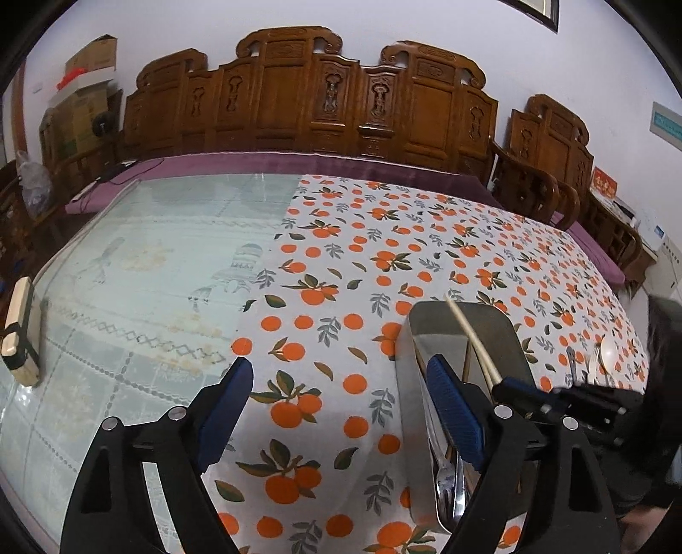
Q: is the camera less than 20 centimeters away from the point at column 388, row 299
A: no
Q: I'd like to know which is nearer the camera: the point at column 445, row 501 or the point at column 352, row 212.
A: the point at column 445, row 501
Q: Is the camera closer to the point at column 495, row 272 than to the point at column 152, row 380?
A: no
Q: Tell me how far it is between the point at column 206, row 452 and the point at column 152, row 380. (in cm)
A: 21.2 centimeters
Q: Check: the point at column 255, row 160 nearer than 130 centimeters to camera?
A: yes
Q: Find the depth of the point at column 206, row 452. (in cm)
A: 6.3 centimeters
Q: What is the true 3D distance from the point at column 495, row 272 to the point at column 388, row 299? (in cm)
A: 21.3 centimeters
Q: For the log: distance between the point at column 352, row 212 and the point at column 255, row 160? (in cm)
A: 74.8 centimeters
